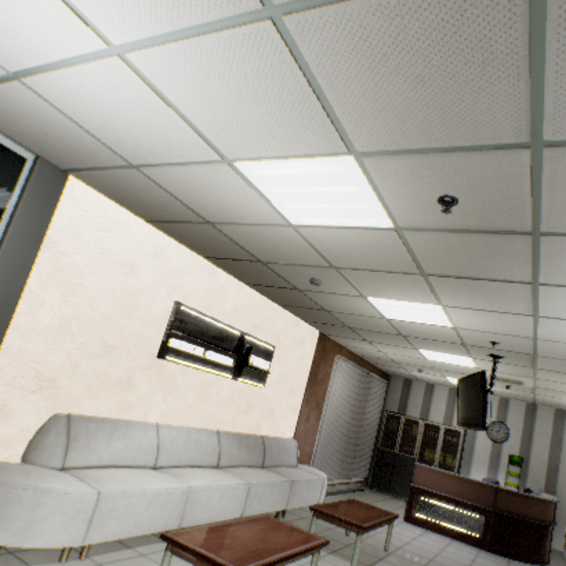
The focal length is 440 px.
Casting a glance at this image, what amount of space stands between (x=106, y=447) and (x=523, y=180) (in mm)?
4512

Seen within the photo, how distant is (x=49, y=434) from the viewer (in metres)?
4.24

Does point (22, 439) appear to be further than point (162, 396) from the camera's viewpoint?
No

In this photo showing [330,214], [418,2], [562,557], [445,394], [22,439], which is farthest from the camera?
[445,394]

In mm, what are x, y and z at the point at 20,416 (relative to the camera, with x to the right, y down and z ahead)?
(-2422, 1253, 4182)

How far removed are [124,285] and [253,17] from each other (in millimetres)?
3626

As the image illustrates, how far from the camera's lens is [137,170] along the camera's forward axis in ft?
12.8

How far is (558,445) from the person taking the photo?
34.2ft

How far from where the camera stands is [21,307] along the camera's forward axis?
4144 mm

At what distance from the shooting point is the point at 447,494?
831 centimetres

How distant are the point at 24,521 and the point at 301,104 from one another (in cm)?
371

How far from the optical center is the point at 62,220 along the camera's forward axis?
442cm

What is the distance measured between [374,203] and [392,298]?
94.9 inches

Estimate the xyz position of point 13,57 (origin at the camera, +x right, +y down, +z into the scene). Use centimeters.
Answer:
(-159, -132, 283)

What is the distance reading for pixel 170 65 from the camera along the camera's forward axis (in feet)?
8.13

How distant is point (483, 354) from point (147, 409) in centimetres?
523

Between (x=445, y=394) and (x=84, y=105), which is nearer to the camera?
(x=84, y=105)

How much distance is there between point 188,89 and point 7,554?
3.88m

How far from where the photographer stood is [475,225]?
3146 mm

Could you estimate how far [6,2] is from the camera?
2.39 metres

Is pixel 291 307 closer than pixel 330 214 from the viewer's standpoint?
No

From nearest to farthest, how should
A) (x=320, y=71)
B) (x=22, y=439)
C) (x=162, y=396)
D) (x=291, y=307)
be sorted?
(x=320, y=71)
(x=22, y=439)
(x=162, y=396)
(x=291, y=307)

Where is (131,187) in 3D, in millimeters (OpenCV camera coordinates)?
(-1388, -871, 4284)
